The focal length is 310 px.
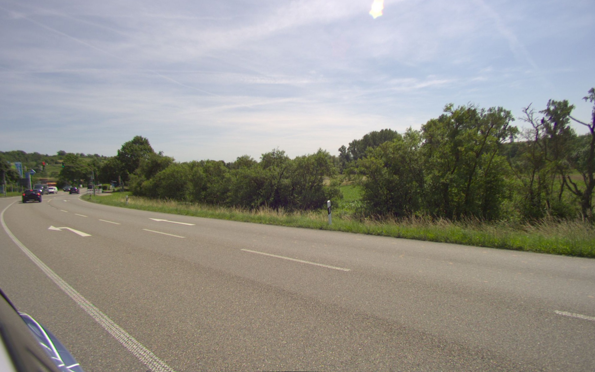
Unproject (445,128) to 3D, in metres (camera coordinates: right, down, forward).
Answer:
(7.98, -2.86, 16.18)

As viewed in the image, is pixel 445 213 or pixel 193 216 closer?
pixel 445 213

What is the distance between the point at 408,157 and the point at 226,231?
1186cm

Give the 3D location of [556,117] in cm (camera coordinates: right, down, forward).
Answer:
(1239, -309, 1452)

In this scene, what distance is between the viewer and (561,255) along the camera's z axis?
6.54 meters

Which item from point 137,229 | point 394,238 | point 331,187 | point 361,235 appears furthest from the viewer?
point 331,187

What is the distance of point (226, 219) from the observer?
611 inches

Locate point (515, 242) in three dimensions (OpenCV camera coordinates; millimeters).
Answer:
(5300, 1340, 7361)

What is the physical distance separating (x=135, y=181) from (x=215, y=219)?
2239 inches

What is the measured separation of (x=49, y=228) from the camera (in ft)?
41.8

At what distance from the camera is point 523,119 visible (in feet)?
49.1

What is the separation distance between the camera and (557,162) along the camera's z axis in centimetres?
1193

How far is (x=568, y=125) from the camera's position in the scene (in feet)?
39.1

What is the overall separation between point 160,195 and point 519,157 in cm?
3996

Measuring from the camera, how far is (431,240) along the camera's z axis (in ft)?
28.2

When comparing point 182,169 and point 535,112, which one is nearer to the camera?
point 535,112

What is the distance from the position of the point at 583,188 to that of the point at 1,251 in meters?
19.8

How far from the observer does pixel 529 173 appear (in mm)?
13563

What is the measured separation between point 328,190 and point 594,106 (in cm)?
1465

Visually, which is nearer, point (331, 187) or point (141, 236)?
point (141, 236)

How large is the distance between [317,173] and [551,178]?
13.9 m

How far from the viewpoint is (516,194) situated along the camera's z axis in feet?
51.3

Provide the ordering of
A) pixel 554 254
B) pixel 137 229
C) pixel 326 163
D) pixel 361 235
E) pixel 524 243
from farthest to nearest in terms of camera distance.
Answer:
pixel 326 163, pixel 137 229, pixel 361 235, pixel 524 243, pixel 554 254
